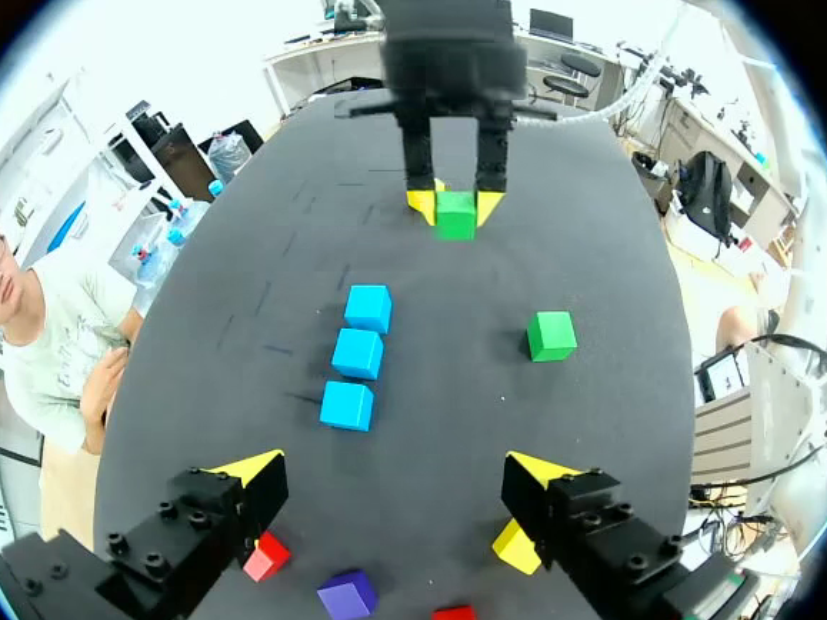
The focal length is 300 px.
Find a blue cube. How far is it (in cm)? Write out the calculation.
Position in the image: (346, 410)
Edge pixels: (343, 427), (350, 383)
Size in pixels = √((350 − 343)² + (427 − 383)²) = 45 px
Actual size ≈ 3.2 cm
Distance = focal length × actual size ÷ size in pixels = 300 × 3.2 ÷ 45 = 21.3 cm
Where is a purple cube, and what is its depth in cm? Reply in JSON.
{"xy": [349, 597], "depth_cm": 15.0}
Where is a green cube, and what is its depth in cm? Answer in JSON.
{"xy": [454, 205], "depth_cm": 21.0}
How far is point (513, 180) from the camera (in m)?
0.316
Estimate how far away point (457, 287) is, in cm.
26.4
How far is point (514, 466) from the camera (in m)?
0.093
